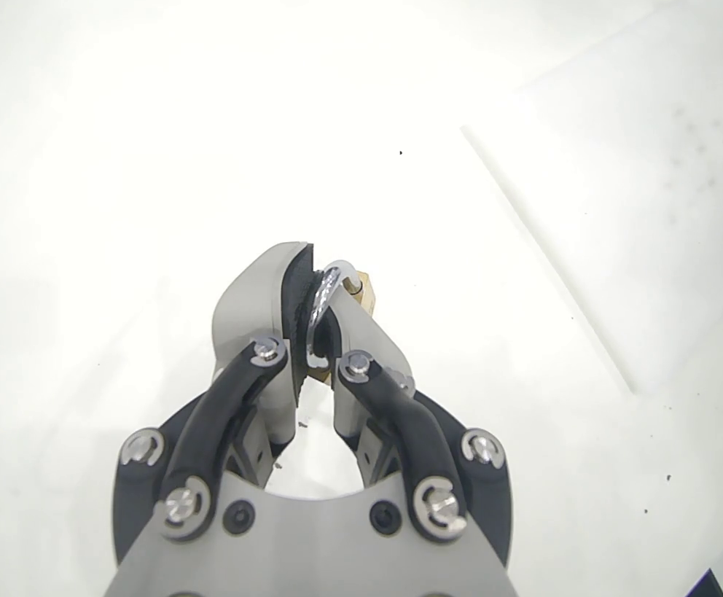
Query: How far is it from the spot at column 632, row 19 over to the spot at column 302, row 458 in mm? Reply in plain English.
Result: The vector from the spot at column 632, row 19 to the spot at column 302, row 458 has a length of 374 millimetres.
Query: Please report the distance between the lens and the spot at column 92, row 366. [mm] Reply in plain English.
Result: From the viewpoint of this photo, the spot at column 92, row 366 is 156 millimetres away.
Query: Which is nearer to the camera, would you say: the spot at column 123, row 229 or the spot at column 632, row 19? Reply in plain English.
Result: From the camera's viewpoint, the closer of the spot at column 123, row 229 and the spot at column 632, row 19 is the spot at column 123, row 229.
